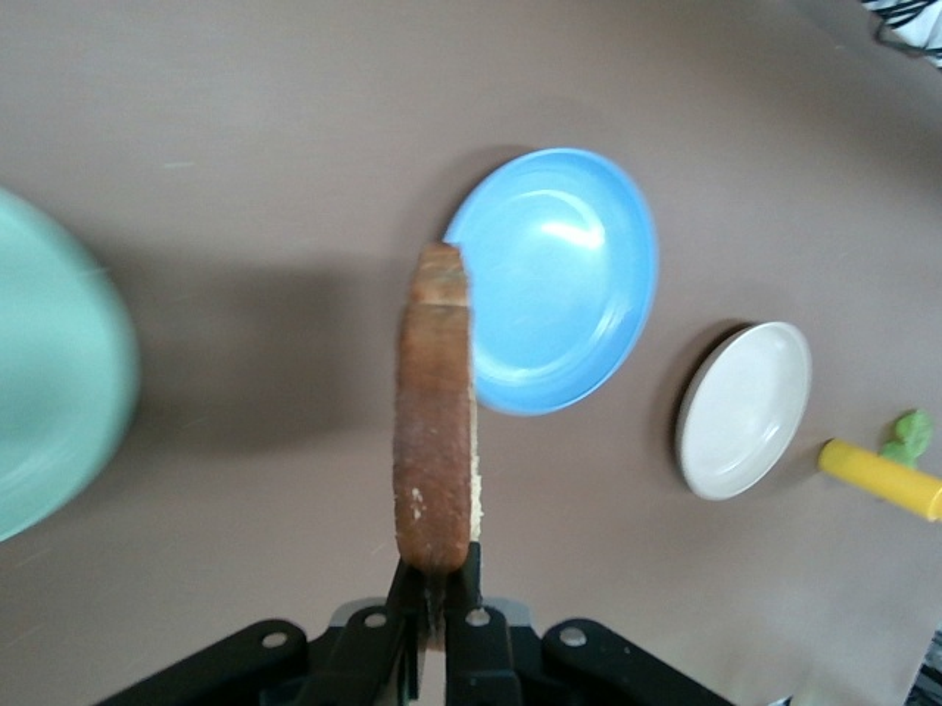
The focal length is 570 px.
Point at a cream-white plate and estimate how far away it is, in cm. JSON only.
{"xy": [745, 408], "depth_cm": 63.5}
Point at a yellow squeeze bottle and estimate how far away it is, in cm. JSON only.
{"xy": [880, 477], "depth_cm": 73.3}
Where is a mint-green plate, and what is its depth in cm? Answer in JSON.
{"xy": [52, 389], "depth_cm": 29.9}
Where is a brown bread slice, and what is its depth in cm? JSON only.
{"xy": [436, 421], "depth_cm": 13.7}
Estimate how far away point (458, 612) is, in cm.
12.1
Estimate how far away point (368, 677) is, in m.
0.093
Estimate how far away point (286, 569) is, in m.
0.412
